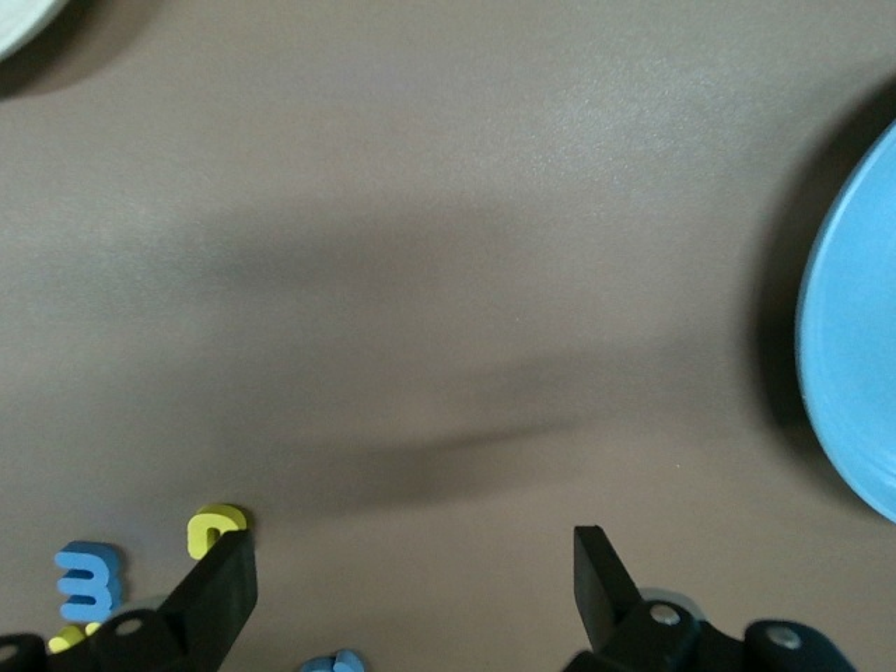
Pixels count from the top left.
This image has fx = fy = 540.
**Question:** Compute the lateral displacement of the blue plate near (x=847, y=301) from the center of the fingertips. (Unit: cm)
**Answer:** For the blue plate near (x=847, y=301): 16 cm right.

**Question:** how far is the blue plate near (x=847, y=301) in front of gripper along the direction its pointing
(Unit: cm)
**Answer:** It's 5 cm.

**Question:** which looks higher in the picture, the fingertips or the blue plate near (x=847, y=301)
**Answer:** The blue plate near (x=847, y=301) is higher in the picture.

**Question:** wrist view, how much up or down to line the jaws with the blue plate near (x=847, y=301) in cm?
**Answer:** Shift 7 cm up to line up.

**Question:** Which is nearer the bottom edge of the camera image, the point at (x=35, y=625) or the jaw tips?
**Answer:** The point at (x=35, y=625) is closer to the bottom edge than the jaw tips.

